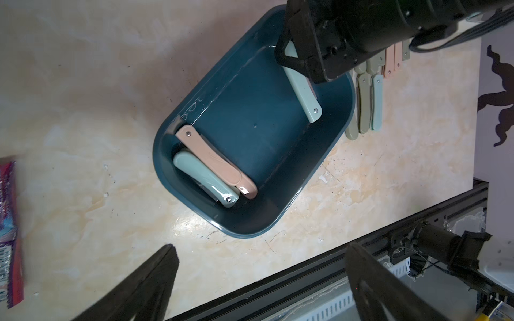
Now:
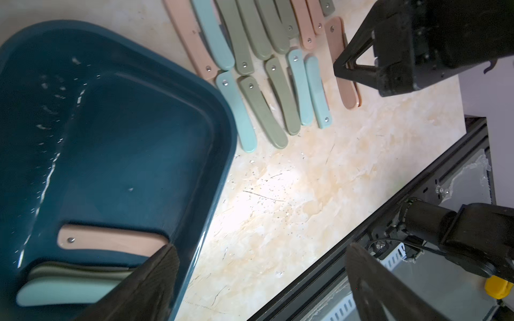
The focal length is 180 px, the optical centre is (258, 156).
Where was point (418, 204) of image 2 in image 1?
[430, 227]
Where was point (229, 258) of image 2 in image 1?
[293, 208]
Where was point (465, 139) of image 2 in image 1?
[470, 193]
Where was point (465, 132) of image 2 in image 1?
[471, 188]
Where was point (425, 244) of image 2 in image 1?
[430, 264]
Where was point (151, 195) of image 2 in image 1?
[266, 135]
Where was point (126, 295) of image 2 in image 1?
on the gripper
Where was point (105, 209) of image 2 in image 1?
[238, 131]
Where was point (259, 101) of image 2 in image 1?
hidden
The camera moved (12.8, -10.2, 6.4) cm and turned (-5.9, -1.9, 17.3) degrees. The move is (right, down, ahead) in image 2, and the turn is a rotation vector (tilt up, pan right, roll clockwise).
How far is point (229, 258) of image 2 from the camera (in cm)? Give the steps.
Match in image 1: (293, 208)
Lens distortion: small, but non-square pixels can throw off triangulation
Depth ≈ 24.8 cm
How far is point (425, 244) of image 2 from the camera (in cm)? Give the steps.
Match in image 1: (430, 264)
Lens distortion: small, but non-square pixels can throw off triangulation
Depth ≈ 34.0 cm
